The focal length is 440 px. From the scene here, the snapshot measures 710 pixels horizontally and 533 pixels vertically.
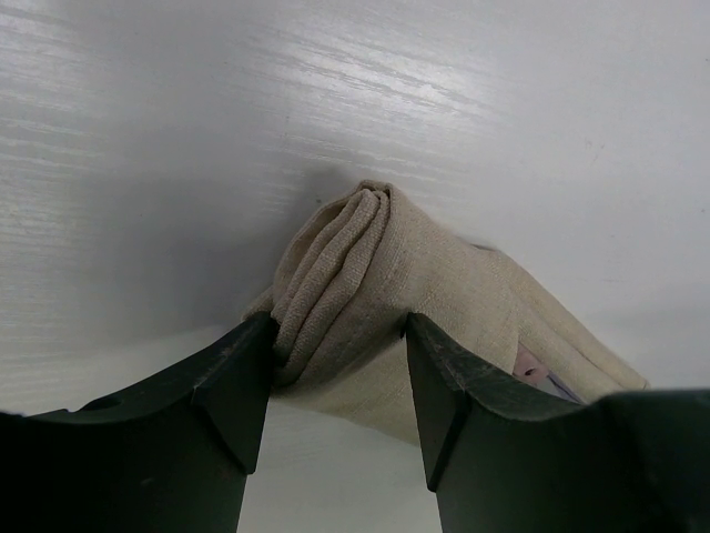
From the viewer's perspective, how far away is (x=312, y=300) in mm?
130

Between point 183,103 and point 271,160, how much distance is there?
29 mm

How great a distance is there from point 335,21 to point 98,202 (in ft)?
0.28

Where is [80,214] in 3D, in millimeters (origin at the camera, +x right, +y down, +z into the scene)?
(-79, -16, 122)

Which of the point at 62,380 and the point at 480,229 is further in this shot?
the point at 480,229

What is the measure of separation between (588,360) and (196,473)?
0.674 ft

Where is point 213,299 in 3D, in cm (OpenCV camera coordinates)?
(-4.9, 0.9, 14.8)

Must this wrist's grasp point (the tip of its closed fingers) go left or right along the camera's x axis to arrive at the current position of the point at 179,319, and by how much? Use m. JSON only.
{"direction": "left", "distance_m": 0.055}

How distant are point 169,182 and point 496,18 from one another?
0.12m

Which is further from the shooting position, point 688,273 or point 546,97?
point 688,273

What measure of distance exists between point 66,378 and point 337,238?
101mm

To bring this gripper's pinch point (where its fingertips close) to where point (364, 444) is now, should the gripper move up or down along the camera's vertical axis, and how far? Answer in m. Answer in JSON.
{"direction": "down", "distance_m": 0.068}

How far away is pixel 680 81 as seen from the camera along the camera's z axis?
0.18 meters

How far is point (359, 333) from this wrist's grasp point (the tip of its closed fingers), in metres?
0.02

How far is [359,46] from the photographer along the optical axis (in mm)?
130

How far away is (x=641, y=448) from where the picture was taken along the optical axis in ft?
0.10

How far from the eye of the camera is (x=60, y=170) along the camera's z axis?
0.378 ft

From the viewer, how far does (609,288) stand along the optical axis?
0.23m

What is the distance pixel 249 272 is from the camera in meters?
0.15

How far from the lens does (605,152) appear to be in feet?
0.61

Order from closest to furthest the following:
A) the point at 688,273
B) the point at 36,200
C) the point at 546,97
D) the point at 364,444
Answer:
the point at 36,200, the point at 546,97, the point at 364,444, the point at 688,273

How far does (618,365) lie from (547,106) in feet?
0.50

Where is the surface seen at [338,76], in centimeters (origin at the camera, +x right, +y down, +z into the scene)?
(-0.6, -6.0, 13.2)

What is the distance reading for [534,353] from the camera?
19.5 centimetres

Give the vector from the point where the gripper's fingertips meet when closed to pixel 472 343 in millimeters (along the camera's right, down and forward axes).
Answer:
(49, 11, 15)

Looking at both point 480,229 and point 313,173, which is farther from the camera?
point 480,229

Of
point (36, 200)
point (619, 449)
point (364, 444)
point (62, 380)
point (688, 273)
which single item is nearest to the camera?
point (619, 449)
